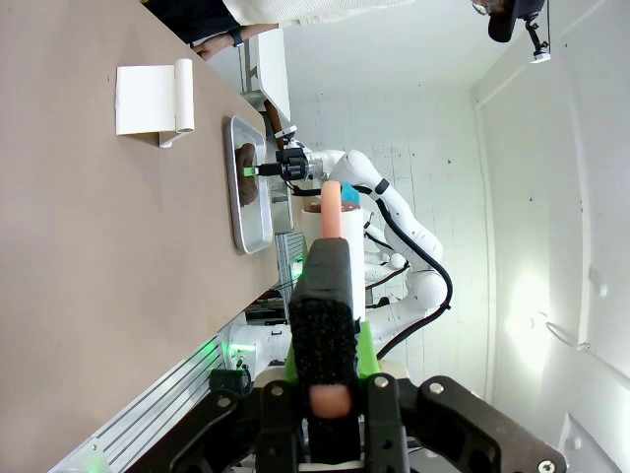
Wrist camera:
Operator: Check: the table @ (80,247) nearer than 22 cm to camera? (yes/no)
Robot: No
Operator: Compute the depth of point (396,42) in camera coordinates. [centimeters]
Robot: 266.3 cm.
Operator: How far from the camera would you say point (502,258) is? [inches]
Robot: 139.0 in, roughly.
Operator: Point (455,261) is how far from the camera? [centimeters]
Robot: Depth: 404.8 cm.
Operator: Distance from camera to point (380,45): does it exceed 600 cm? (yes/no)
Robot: No
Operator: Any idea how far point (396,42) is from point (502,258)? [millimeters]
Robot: Best guess: 2449 mm.
